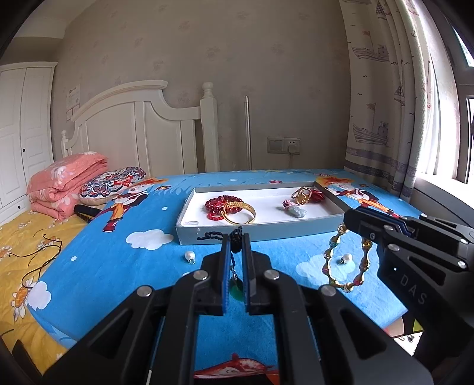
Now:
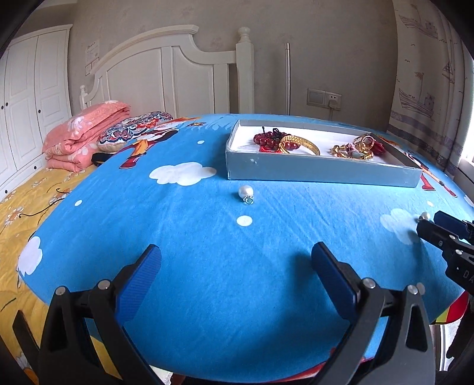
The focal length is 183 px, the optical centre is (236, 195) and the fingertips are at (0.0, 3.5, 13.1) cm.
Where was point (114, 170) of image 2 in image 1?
[99, 232]
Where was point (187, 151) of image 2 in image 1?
[153, 217]
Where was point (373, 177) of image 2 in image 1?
[300, 231]
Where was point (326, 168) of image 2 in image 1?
[254, 231]
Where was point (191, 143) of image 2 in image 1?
[157, 210]
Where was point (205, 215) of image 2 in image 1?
[163, 273]
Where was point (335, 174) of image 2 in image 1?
[262, 235]
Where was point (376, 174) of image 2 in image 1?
[302, 228]
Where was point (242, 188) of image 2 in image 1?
[187, 253]
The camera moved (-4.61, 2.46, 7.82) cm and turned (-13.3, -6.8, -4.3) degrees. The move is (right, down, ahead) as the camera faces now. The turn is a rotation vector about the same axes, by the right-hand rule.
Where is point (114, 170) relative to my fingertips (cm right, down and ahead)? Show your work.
Same point in image 1: (99, 232)
Lens distortion: too large to triangulate
Depth by eye ≈ 24.5 cm
Right of the camera ≈ -19.6 cm
Down from the camera ≈ -4.0 cm
Offset = (right, down, depth) − fingertips = (-19.6, -4.0, 24.5) − (0.0, 3.5, 13.1) = (-19.6, -7.5, 11.4) cm
Is that point where the fingertips would close? no
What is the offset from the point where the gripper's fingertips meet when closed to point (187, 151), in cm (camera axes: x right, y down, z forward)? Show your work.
Same point in image 1: (153, 217)
Lens distortion: too large to triangulate
Depth by eye ≈ 28.5 cm
Right of the camera ≈ -8.0 cm
Down from the camera ≈ -7.1 cm
Offset = (right, down, depth) − fingertips = (-8.0, -7.1, 28.5) − (0.0, 3.5, 13.1) = (-8.0, -10.6, 15.4) cm
Is that point where the fingertips would close? no
